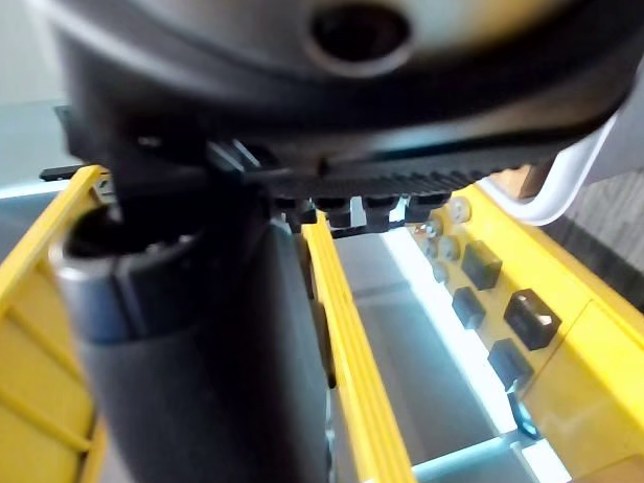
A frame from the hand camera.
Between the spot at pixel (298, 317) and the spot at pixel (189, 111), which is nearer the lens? spot at pixel (189, 111)
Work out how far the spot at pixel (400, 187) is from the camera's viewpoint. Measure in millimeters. 69
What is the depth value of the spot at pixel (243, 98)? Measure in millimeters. 49
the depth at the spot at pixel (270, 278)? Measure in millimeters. 61
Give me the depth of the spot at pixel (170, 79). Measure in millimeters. 49
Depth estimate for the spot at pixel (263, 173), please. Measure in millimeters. 61
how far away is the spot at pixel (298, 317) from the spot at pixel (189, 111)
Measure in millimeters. 47
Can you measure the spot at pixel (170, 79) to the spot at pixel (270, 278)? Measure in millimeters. 36
